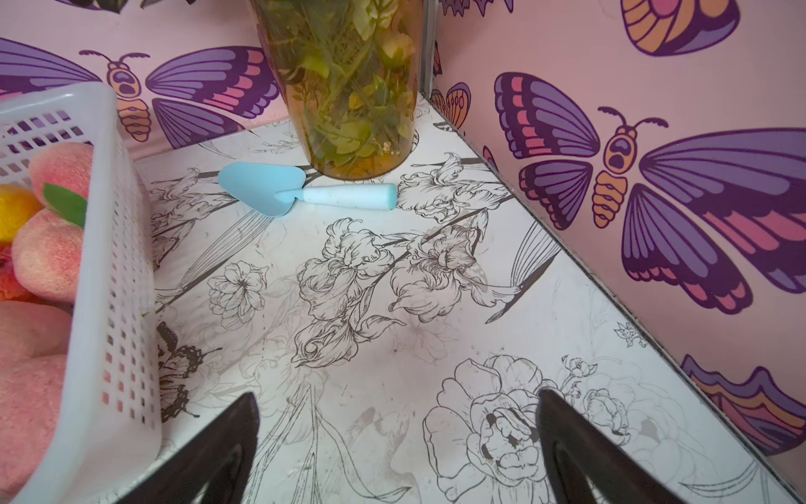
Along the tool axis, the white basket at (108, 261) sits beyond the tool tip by 7.9 centimeters.
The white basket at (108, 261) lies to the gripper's left.
